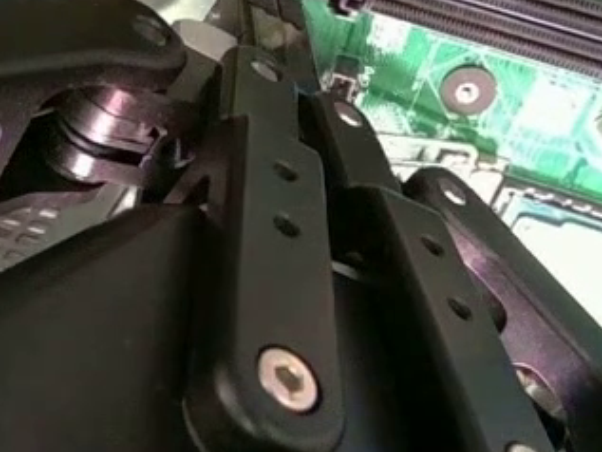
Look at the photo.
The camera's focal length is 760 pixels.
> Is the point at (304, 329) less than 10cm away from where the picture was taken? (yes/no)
yes
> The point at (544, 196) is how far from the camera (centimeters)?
18.1cm
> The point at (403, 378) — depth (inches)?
3.5in
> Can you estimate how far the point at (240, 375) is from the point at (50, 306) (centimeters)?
1.9cm
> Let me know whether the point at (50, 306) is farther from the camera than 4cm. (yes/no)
yes
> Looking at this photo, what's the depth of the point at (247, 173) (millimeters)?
95mm
